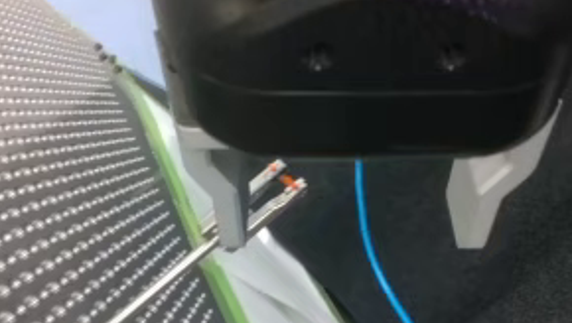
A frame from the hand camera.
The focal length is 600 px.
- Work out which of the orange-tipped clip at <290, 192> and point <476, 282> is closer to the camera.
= orange-tipped clip at <290, 192>
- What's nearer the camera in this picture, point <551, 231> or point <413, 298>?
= point <551, 231>
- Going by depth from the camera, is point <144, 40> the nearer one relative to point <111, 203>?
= No.
